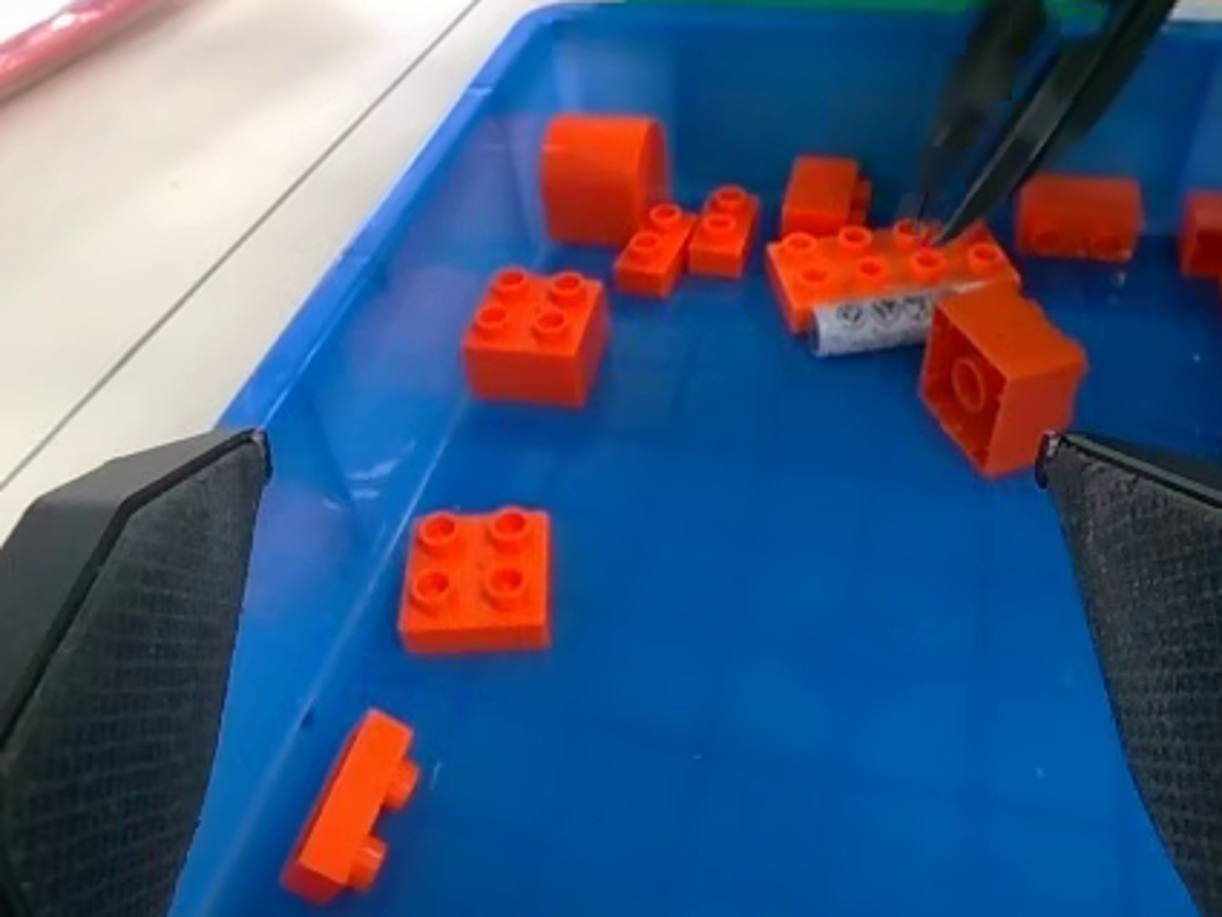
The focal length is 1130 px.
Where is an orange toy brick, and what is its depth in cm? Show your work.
Pixel: (337, 852)
Edge pixels: (316, 900), (403, 725)
Apparent span = sqrt((403 - 316)^2 + (900 - 725)^2) = 195 px
Actual span ≈ 3.3 cm
Depth = focal length * actual span / apparent span = 1130 * 3.3 / 195 = 19.1 cm
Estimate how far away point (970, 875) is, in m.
0.192
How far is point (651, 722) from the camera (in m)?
0.222
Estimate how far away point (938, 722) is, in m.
0.214
